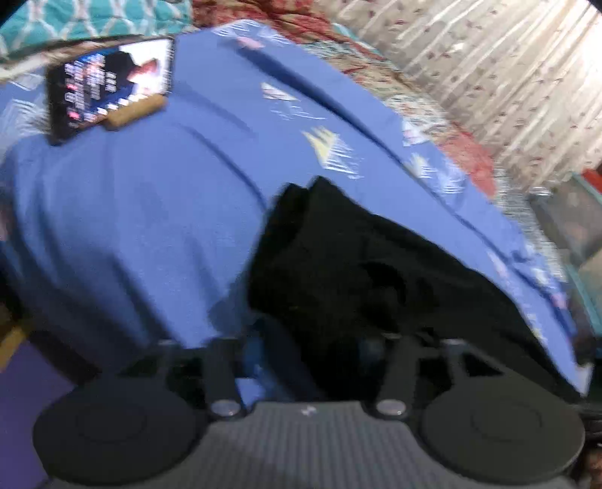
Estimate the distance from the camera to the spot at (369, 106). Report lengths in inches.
Estimated at 22.4 in.
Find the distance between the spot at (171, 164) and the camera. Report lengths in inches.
It's about 7.3 in away.
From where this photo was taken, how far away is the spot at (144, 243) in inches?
5.3 in from the camera.
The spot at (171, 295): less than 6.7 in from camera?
yes
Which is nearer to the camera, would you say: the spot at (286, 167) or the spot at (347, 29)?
The spot at (286, 167) is closer.
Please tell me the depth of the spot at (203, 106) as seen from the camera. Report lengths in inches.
I'd estimate 10.4 in.
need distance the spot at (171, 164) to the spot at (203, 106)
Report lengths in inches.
Roughly 5.0 in in a straight line.
